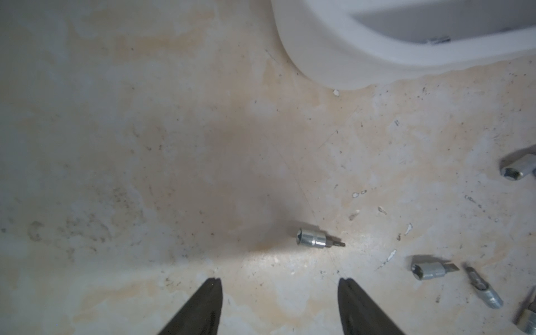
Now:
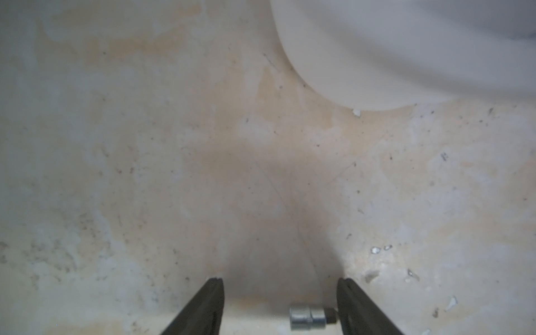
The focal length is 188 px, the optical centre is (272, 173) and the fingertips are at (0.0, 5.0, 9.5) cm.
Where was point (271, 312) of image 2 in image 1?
[282, 252]
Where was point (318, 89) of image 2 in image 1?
[308, 74]
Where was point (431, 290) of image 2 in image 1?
[395, 220]
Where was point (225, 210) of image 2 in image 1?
[242, 174]
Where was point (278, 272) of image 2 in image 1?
[285, 220]
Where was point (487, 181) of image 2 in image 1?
[425, 138]
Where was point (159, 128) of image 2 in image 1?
[183, 110]
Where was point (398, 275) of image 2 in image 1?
[372, 212]
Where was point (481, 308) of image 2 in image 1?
[427, 229]
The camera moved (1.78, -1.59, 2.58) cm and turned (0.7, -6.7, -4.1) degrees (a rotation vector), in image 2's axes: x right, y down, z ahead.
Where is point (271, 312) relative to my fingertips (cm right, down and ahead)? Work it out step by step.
Match in image 1: (282, 252)
Lens distortion: small
Corrected for the turn = (282, 252) rotated by (-0.7, 6.7, 4.1) degrees = (298, 257)
Disparity in y = 257 - 312 = -55 px
Pixels from centre = 257 - 173 = 84 px
Depth = (focal length × move down - pixels from centre × move ahead) / disparity = (188 × (-1.59) - 84 × 2.58) / (-55) = (-298.92 - 216.72) / (-55) = -515.64 / (-55) = 9.4 cm
Right of the camera ≈ 0.0 cm
Down from the camera ≈ 6.5 cm
From the fingertips = (right, down, depth) - fingertips = (0.0, 6.5, 9.4) - (0.0, 5.0, 9.5) = (0.0, 1.5, -0.1) cm
Would closing now pinch that exact spot? maybe
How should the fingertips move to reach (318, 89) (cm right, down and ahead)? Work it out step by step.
Match in image 1: (308, 74)
Lens distortion: small
Corrected for the turn = (308, 74) rotated by (-0.7, 6.7, 4.1) degrees = (338, 77)
Disparity in x = 338 - 318 = 20 px
Pixels from centre = 338 - 272 = 66 px
Depth = (focal length × move right - pixels from centre × move ahead) / disparity = (188 × 1.78 - 66 × 2.58) / 20 = (334.64 - 170.28) / 20 = 164.36 / 20 = 8.2 cm
Right of the camera ≈ 2.0 cm
Down from the camera ≈ -3.5 cm
From the fingertips = (right, down, depth) - fingertips = (2.0, -3.5, 8.2) - (0.0, 5.0, 9.5) = (2.0, -8.5, -1.3) cm
Would closing now pinch that exact spot? no
